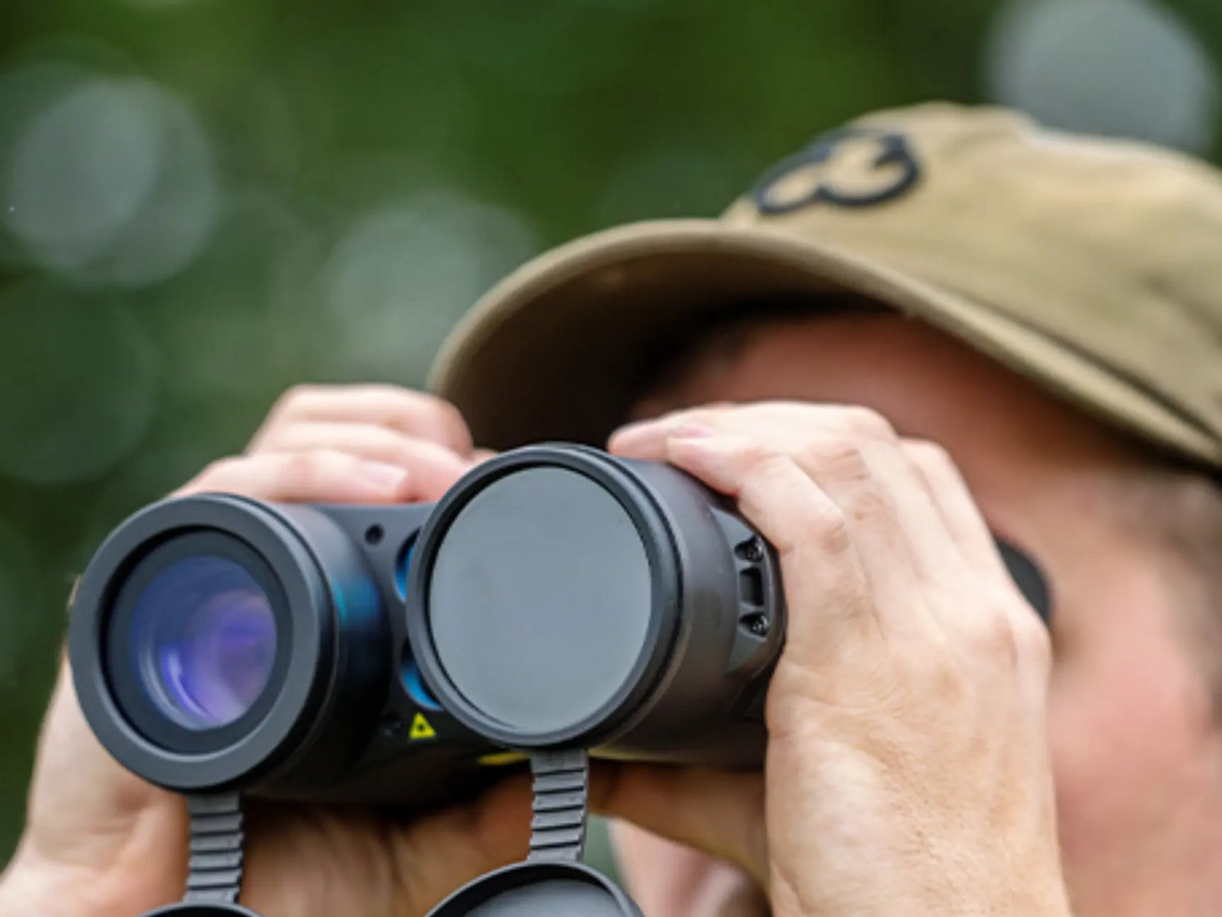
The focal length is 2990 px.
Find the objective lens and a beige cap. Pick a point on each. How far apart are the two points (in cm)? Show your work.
Objective lens: pixel (202, 641), depth ≈ 63.0 cm
Beige cap: pixel (1013, 293), depth ≈ 72.9 cm
Difference across the image ≈ 20.1 cm
Depth difference = 72.9 - 63.0 = 9.9 cm
Distance = √(difference across the image² + depth difference²) = √(20.1² + 9.9²) = 22.4 cm
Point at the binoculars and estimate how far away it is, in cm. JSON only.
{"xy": [401, 728], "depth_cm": 61.5}
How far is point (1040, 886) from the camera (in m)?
0.584
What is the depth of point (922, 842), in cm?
57.4
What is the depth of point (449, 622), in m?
0.576
